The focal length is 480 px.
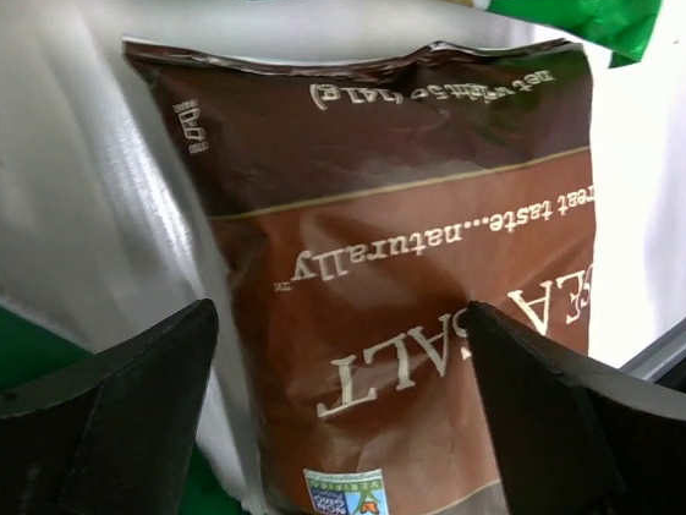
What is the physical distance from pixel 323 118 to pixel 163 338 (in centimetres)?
6.8

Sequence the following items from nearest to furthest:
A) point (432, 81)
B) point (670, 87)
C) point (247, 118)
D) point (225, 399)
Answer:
1. point (247, 118)
2. point (432, 81)
3. point (225, 399)
4. point (670, 87)

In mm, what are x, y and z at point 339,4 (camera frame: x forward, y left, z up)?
(176, 1, 94)

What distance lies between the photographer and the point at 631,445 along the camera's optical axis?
2.60 inches

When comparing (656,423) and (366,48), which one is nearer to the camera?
(656,423)

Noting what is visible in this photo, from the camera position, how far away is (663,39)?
26.9 centimetres

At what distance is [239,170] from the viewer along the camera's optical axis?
121 millimetres

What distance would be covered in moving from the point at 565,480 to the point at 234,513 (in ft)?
0.470

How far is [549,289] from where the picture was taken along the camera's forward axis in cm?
15.5

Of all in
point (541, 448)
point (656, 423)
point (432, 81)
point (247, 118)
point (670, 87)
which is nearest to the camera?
point (656, 423)

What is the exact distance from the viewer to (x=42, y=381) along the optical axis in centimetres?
8.9

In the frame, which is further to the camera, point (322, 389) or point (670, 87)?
point (670, 87)

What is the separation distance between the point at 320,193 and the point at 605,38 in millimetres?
124

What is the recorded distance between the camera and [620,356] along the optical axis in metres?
0.308

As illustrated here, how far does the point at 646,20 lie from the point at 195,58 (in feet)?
0.486

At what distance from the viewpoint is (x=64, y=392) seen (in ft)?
0.264

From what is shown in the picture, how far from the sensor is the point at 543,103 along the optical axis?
6.16 inches

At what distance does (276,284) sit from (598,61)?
0.222 m

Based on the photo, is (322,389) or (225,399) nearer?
(322,389)

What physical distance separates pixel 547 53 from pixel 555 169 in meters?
0.049

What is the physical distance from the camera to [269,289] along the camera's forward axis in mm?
126

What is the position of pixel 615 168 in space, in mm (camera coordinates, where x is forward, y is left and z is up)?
(269, -157, 51)

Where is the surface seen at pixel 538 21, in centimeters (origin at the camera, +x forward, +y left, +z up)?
(17.0, -7.1, 8.6)
